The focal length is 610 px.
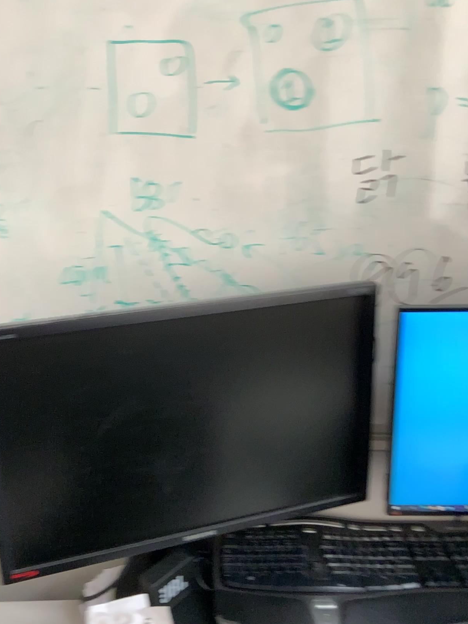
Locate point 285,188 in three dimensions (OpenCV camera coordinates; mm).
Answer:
(79, -192, 939)

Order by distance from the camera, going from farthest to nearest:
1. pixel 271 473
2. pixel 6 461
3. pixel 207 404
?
pixel 271 473
pixel 207 404
pixel 6 461

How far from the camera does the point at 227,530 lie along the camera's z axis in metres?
0.96

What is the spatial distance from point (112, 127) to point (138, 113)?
0.15 ft

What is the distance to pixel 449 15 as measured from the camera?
2.81ft

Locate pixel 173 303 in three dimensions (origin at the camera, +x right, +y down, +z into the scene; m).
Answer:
(-0.08, -0.01, 0.81)

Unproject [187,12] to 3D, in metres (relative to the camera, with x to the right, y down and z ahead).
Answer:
(-0.07, -0.43, 0.85)

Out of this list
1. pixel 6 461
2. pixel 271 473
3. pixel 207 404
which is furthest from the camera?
pixel 271 473

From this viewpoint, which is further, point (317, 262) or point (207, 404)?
point (317, 262)

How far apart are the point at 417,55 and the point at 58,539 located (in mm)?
848

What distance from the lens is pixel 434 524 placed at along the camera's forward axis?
113cm

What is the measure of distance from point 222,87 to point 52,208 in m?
0.32

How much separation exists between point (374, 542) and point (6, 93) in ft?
3.08

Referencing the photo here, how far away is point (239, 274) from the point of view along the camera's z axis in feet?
3.22

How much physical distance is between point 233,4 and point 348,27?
0.17 m

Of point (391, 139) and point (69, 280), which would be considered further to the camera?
point (69, 280)

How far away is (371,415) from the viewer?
1085 mm

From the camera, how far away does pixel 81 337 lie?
0.77m

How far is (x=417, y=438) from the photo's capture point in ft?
2.97

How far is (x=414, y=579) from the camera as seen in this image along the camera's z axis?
39.4 inches

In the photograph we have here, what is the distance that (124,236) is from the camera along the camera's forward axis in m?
0.96

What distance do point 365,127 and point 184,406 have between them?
19.3 inches

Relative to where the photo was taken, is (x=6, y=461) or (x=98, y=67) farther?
(x=98, y=67)
